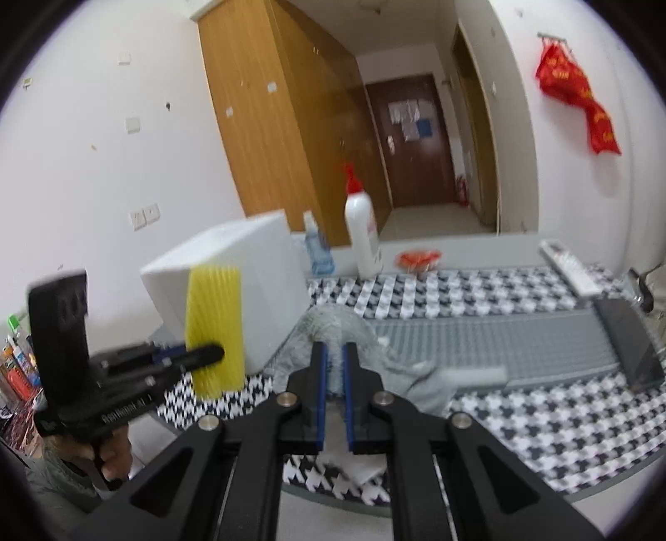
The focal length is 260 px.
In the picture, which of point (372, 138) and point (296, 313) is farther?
point (372, 138)

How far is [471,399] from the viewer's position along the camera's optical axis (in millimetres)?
197

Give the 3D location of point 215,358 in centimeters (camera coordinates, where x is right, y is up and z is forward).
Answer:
(-9.2, -5.9, 18.0)

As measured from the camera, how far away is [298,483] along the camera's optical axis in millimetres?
166

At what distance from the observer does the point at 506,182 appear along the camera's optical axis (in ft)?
4.642

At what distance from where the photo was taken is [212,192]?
1.428 metres

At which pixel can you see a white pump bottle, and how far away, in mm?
[362,232], 414 mm

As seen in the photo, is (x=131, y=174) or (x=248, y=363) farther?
(x=131, y=174)

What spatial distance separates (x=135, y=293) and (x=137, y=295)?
0.019m

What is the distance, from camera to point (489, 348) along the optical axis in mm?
242

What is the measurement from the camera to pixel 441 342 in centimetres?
27.6

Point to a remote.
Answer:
[568,271]

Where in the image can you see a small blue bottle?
(316, 246)

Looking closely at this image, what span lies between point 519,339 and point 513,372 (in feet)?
0.170

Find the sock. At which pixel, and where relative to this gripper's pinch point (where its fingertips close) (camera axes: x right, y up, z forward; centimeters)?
[333,328], offset (-0.1, 1.1, 1.2)

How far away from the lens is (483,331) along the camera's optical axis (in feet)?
0.874

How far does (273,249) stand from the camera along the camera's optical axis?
332 mm

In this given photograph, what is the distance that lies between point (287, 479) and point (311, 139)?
1.658 metres

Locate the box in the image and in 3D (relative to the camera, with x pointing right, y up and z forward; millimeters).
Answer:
[270,284], at (-82, -2, 327)

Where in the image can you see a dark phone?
(628, 341)

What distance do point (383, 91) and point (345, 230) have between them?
2672 millimetres

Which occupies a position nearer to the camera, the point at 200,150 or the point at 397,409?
the point at 397,409

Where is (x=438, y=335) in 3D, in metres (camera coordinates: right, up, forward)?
(0.128, -0.063, 0.287)
